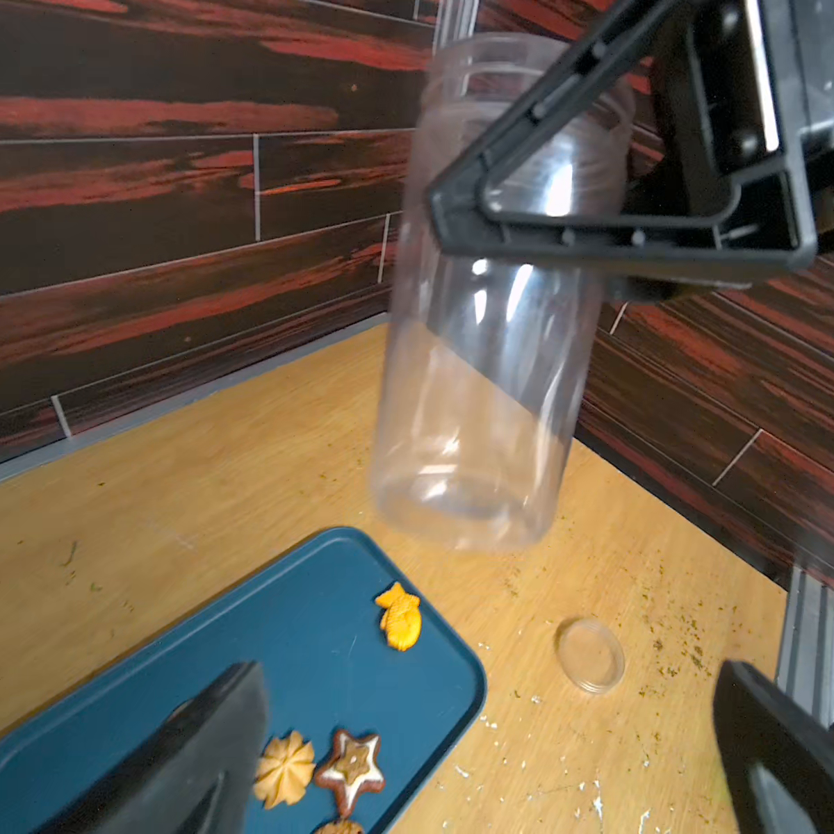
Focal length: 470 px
The gap between the jaw tips and the blue tray at (295, 620) is about 15.0 inches.
